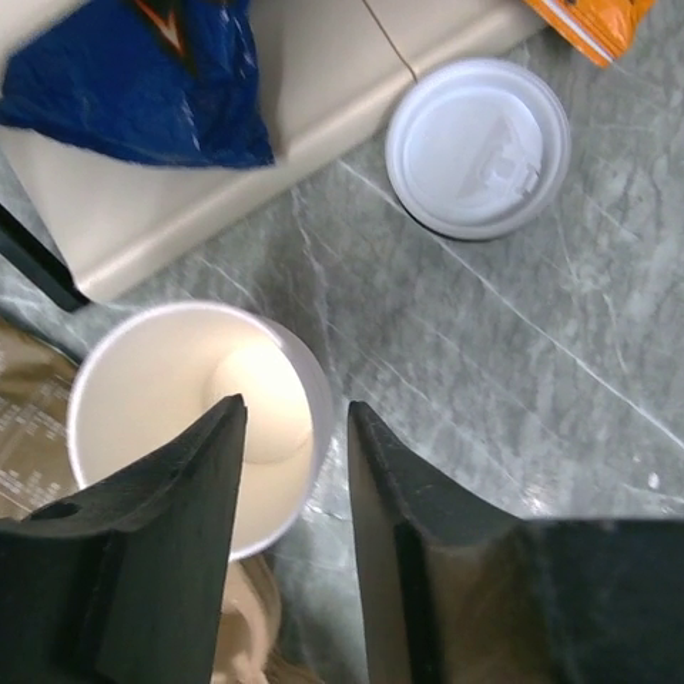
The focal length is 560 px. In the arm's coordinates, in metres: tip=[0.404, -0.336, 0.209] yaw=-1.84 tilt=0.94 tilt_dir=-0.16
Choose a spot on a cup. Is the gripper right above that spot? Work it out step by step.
Cup: pixel (121, 398)
Where the gripper would land: (355, 391)
Offset right in the picture ≈ -0.081 m
Offset up in the picture ≈ -0.001 m
Picture right, in the arm's axes = (cos(yaw), sin(yaw)) = (cos(-1.84), sin(-1.84)) = (-0.266, -0.964)
Picture up, in the arm's axes = (-sin(yaw), cos(yaw)) = (0.964, -0.266)
Move = offset right * picture right + offset up * picture up = -0.081 * (-0.266, -0.964) + (-0.001) * (0.964, -0.266) = (0.021, 0.078) m
New position = tip + move = (0.404, -0.336) + (0.021, 0.078) = (0.425, -0.258) m
Length of the move = sqrt(0.021^2 + 0.078^2) = 0.081 m
Lined up (within 0.02 m)? 0.081 >= 0.02, so no
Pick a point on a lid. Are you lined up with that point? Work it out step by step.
Lid: pixel (479, 134)
Where the gripper would land: (355, 391)
Offset right in the picture ≈ 0.068 m
Offset up in the picture ≈ 0.140 m
Picture right, in the arm's axes = (cos(yaw), sin(yaw)) = (cos(-1.84), sin(-1.84)) = (-0.266, -0.964)
Picture up, in the arm's axes = (-sin(yaw), cos(yaw)) = (0.964, -0.266)
Move = offset right * picture right + offset up * picture up = 0.068 * (-0.266, -0.964) + 0.140 * (0.964, -0.266) = (0.117, -0.103) m
New position = tip + move = (0.404, -0.336) + (0.117, -0.103) = (0.521, -0.439) m
Length of the move = sqrt(0.117^2 + (-0.103)^2) = 0.156 m
Lined up (within 0.02 m)? 0.156 >= 0.02, so no
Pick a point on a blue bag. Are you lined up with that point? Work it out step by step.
Blue bag: pixel (143, 81)
Where the gripper would land: (355, 391)
Offset right in the picture ≈ -0.101 m
Offset up in the picture ≈ 0.155 m
Picture right, in the arm's axes = (cos(yaw), sin(yaw)) = (cos(-1.84), sin(-1.84)) = (-0.266, -0.964)
Picture up, in the arm's axes = (-sin(yaw), cos(yaw)) = (0.964, -0.266)
Move = offset right * picture right + offset up * picture up = -0.101 * (-0.266, -0.964) + 0.155 * (0.964, -0.266) = (0.176, 0.056) m
New position = tip + move = (0.404, -0.336) + (0.176, 0.056) = (0.580, -0.280) m
Length of the move = sqrt(0.176^2 + 0.056^2) = 0.185 m
Lined up (within 0.02 m)? 0.185 >= 0.02, so no
